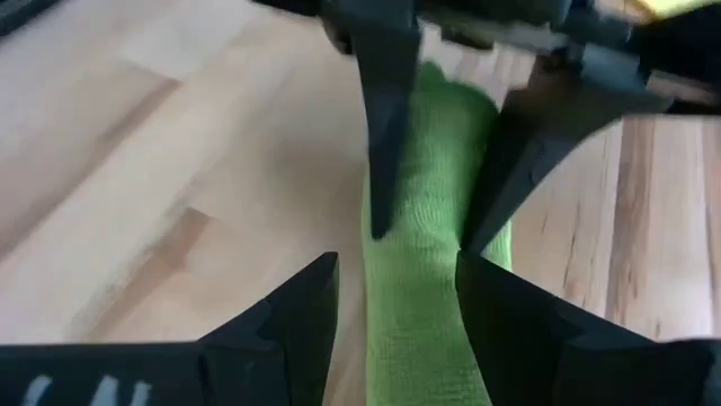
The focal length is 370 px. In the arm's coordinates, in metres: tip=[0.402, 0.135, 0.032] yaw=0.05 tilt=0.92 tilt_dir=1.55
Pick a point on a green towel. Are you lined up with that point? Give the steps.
Green towel: pixel (432, 206)
Where the gripper would land, going straight down: (385, 286)
Offset right in the image ≈ 0.015 m
Offset up in the image ≈ 0.026 m
Image right, in the arm's axes = (cos(yaw), sin(yaw)) = (cos(0.05), sin(0.05)) = (0.999, 0.050)
Image up, in the arm's axes = (-sin(yaw), cos(yaw)) = (-0.050, 0.999)
Move = offset right × image right + offset up × image up = 0.015 × (0.999, 0.050) + 0.026 × (-0.050, 0.999) = (0.014, 0.027) m
Target = tip + move = (0.402, 0.135) + (0.014, 0.027) = (0.416, 0.162) m
Distance to move = √(0.014² + 0.027²) = 0.030 m
Lined up (within 0.02 m)? 0.030 ≥ 0.02, so no
